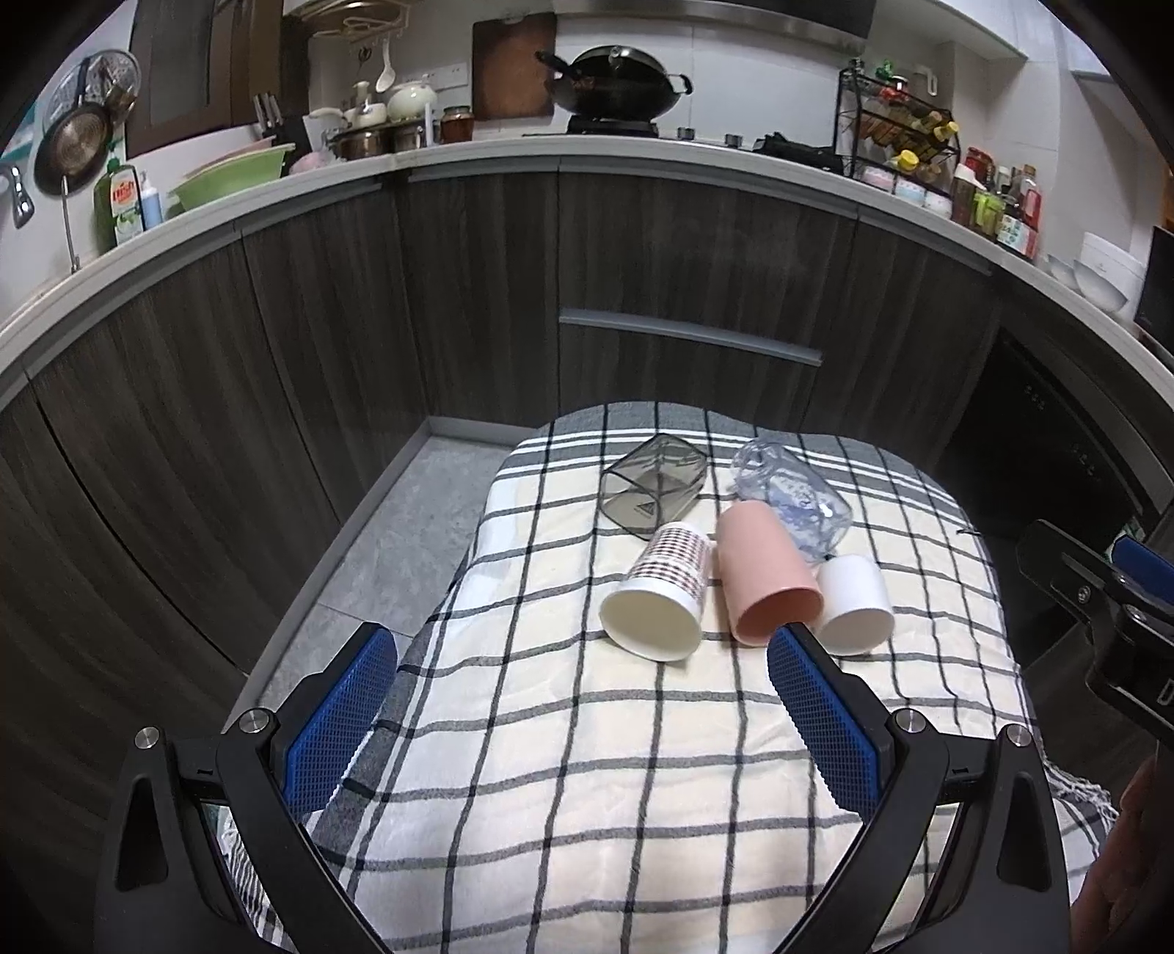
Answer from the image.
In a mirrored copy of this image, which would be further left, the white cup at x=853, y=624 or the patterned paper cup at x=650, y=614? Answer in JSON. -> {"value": "the white cup"}
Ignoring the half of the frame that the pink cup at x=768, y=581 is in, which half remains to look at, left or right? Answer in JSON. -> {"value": "left"}
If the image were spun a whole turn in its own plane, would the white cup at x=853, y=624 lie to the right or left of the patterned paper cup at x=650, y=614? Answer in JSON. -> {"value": "right"}
